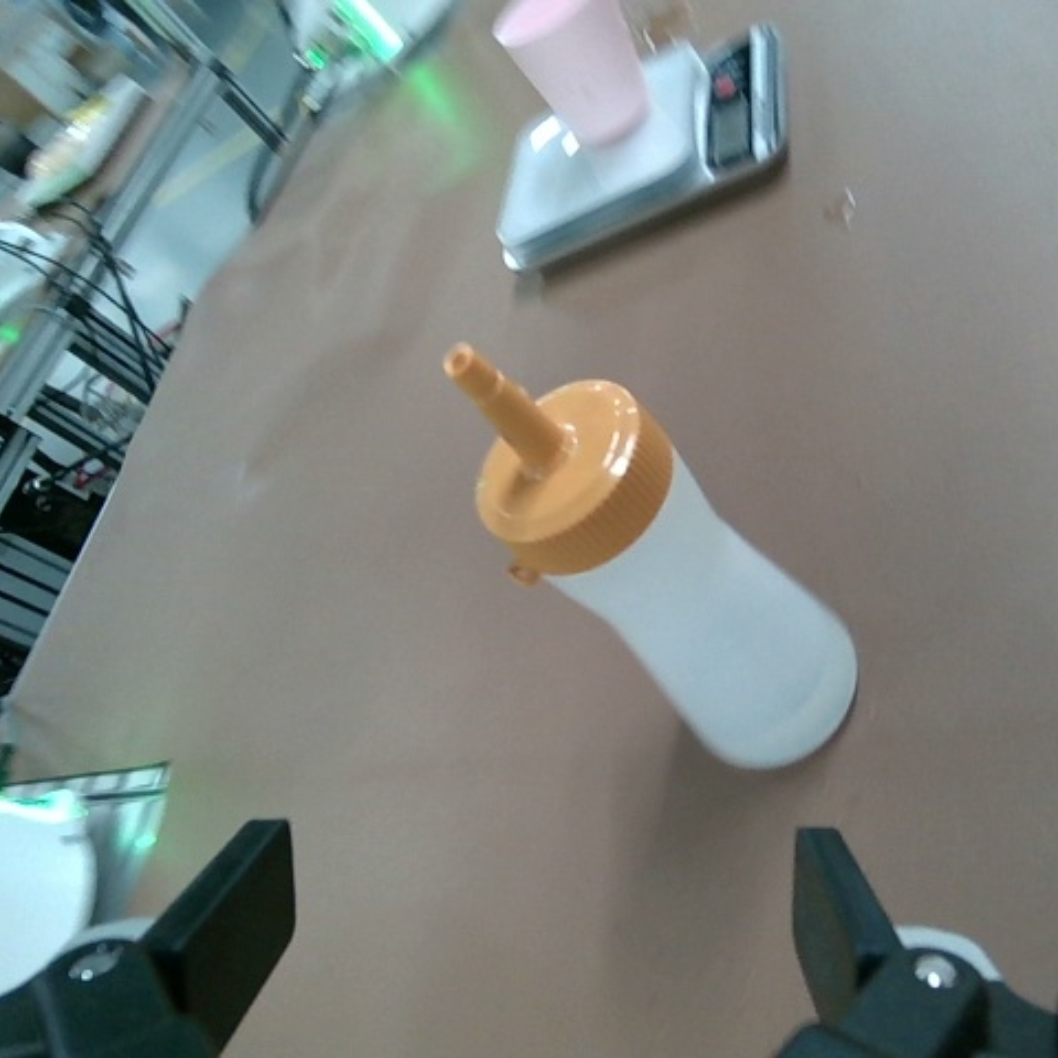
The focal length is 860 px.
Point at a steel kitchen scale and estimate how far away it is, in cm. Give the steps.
Pixel: (713, 133)
Opposite edges: (503, 202), (783, 84)
Apparent size = √((783 - 503)² + (202 - 84)²) = 304 px
Physical size ≈ 19.9 cm
Depth = focal length · physical size / apparent size = 860 · 19.9 / 304 = 56.3 cm
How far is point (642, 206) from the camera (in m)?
0.529
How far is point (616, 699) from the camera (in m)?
0.372
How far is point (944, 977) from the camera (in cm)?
10.1
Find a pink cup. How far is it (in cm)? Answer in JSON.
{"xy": [569, 45], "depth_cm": 50.2}
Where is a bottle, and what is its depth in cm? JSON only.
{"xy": [598, 508], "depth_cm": 20.9}
